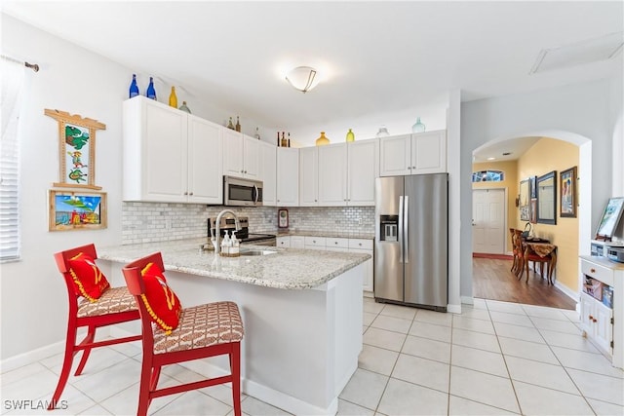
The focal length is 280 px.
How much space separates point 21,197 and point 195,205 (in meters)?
1.55

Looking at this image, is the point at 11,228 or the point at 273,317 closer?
the point at 273,317

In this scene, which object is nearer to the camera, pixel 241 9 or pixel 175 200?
pixel 241 9

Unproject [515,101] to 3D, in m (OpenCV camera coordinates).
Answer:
(2.44, -1.27, 3.31)

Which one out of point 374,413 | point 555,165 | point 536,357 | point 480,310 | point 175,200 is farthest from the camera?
point 555,165

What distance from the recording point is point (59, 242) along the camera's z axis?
2250 mm

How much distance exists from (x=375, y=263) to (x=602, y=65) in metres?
3.04

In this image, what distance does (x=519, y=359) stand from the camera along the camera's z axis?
7.20 feet

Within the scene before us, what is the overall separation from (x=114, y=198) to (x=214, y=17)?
72.3 inches

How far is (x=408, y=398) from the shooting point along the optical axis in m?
1.73

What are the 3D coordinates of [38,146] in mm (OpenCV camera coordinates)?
(-2115, -475, 2133)

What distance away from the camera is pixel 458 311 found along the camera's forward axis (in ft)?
10.6

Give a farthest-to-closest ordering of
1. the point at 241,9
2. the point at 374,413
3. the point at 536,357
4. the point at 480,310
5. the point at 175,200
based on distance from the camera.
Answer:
1. the point at 480,310
2. the point at 175,200
3. the point at 536,357
4. the point at 241,9
5. the point at 374,413

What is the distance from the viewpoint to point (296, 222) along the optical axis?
16.4 ft

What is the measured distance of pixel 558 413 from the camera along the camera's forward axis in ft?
5.27

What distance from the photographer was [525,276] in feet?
16.6

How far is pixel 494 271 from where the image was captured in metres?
5.50

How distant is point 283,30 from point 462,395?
2844mm

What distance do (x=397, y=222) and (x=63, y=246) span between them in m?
3.37

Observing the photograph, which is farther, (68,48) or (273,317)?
(68,48)

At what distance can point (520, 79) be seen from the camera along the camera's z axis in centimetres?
292

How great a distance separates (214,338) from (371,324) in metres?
1.98

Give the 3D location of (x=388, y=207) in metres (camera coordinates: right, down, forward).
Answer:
(0.99, -0.01, 3.55)
